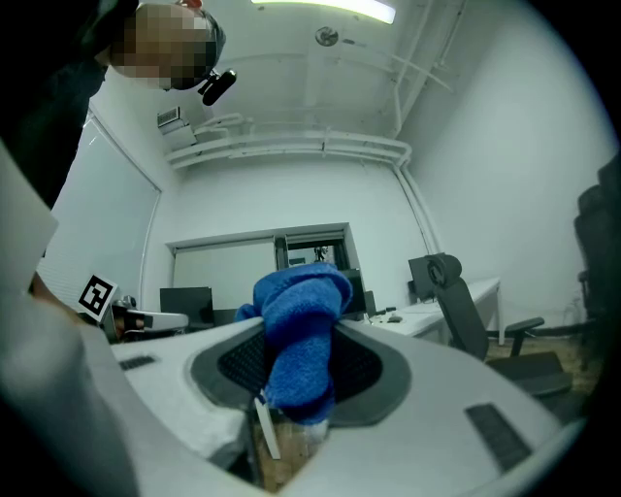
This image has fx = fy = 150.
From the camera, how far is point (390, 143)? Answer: Looks like 1.6 metres.
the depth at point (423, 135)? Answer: It's roughly 1.5 metres from the lens.
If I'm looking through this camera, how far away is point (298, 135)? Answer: 1.5 metres, roughly.
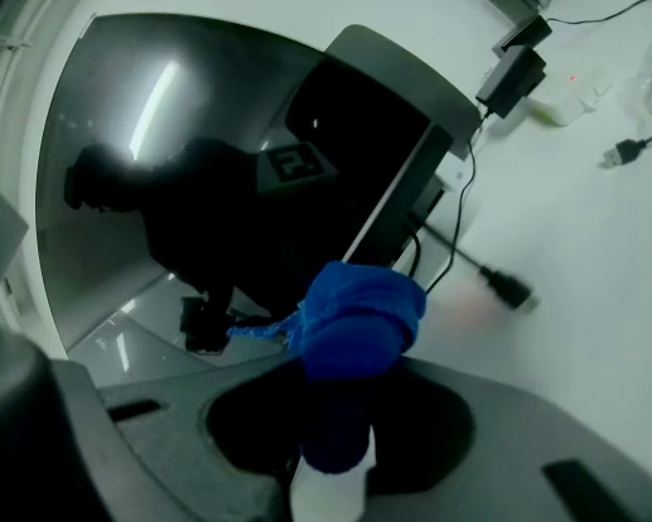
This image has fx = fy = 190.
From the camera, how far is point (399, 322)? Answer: Looks like 0.1 metres.
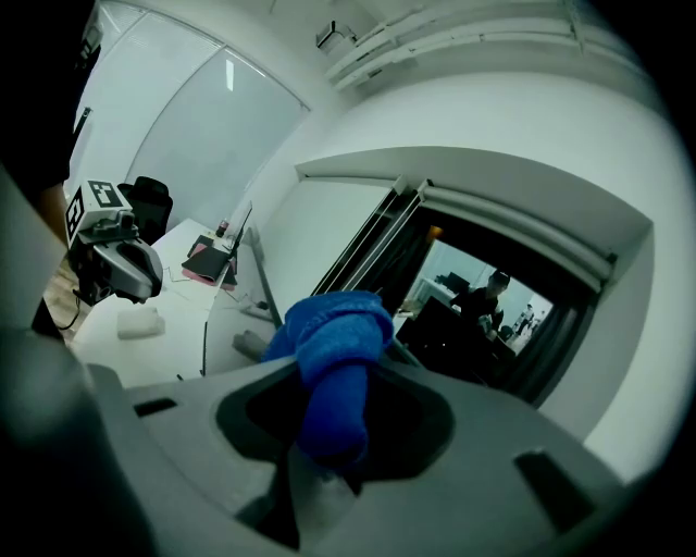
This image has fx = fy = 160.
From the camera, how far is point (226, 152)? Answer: Looks like 1.1 metres.
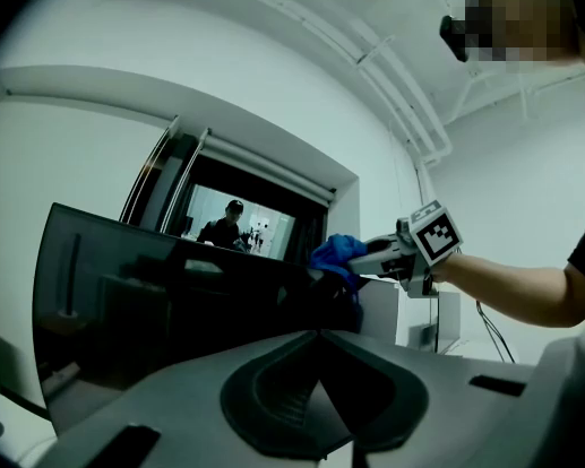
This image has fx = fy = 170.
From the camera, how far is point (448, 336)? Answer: Looks like 0.7 metres.
